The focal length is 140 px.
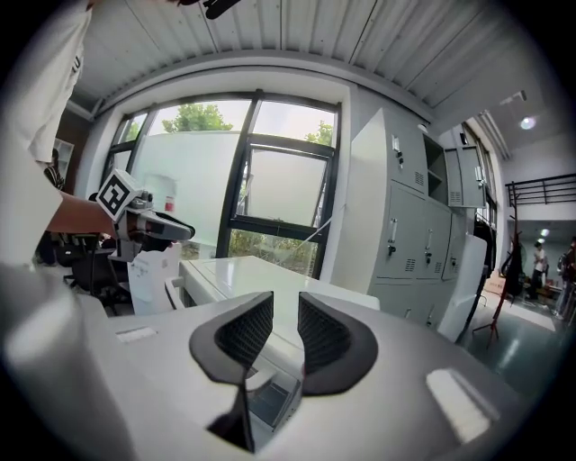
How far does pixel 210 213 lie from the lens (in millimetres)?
1231

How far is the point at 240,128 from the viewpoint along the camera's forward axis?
3.971 ft

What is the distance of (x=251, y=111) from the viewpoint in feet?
3.709

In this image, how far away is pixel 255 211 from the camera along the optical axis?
133.8cm

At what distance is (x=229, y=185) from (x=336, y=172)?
96.8 cm

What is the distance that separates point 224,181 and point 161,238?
1187mm

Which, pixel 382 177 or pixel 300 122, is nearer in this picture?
pixel 382 177

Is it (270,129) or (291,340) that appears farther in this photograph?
(270,129)

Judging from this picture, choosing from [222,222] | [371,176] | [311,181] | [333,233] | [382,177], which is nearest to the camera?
[382,177]

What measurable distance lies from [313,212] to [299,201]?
181 mm

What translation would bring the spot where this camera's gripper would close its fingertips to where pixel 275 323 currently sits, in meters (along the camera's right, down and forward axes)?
(-0.004, 0.070, 0.045)

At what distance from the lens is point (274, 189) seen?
4.334 ft

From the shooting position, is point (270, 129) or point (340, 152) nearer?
point (340, 152)

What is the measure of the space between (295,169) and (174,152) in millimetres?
1426

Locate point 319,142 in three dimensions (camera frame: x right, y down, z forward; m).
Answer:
(0.361, -0.855, 1.244)

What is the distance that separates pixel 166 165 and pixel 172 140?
1.065ft

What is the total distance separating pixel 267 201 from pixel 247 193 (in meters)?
0.217

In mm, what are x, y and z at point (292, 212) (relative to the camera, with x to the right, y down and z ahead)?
(84, -145, 1346)

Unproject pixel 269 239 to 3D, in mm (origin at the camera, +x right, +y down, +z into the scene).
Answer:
(-137, 114, 1248)

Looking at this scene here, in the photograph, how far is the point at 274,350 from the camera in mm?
113

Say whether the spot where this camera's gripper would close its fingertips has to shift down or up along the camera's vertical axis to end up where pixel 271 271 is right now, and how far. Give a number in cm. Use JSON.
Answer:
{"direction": "down", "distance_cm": 6.4}

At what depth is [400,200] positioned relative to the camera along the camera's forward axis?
501 mm

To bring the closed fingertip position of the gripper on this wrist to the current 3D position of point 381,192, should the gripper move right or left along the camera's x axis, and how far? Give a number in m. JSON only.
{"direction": "right", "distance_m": 0.442}

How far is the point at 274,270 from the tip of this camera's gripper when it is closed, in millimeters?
262

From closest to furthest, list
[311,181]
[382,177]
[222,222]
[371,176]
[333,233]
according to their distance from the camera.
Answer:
[382,177]
[371,176]
[333,233]
[222,222]
[311,181]

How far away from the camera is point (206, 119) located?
3.977 ft

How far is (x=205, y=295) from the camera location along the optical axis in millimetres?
191
